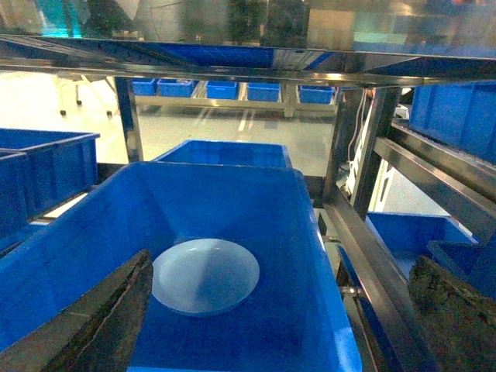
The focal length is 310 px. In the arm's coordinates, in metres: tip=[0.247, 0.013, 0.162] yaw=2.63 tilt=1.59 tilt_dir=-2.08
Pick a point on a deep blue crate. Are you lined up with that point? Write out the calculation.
Deep blue crate: pixel (309, 232)
Spot straight below the gripper: below the image
Offset right in the image ≈ 0.064 m
Offset up in the image ≈ 0.238 m
Image right, in the arm's axes = (cos(yaw), sin(yaw)) = (cos(2.63), sin(2.63)) = (-0.872, 0.490)
Image up, in the arm's axes = (-sin(yaw), cos(yaw)) = (-0.490, -0.872)
Move = offset right * image right + offset up * image up = 0.064 * (-0.872, 0.490) + 0.238 * (-0.490, -0.872) = (-0.172, -0.176) m
New position = tip + move = (0.247, 0.013) + (-0.172, -0.176) = (0.075, -0.163) m
Length of the move = sqrt((-0.172)^2 + (-0.176)^2) = 0.246 m
Lined up (within 0.02 m)? 0.246 >= 0.02, so no
